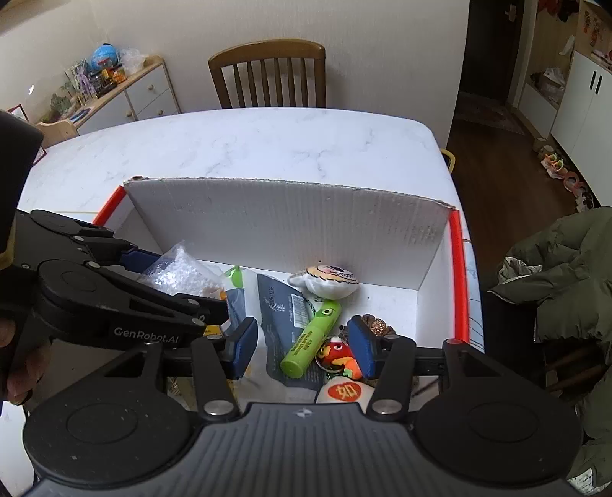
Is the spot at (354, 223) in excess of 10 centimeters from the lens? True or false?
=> true
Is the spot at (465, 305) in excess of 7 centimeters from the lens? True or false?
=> true
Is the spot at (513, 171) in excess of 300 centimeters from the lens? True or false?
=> false
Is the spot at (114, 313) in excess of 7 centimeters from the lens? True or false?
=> true
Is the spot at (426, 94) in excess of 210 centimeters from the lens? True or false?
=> false
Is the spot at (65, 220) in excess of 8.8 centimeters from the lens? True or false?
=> true
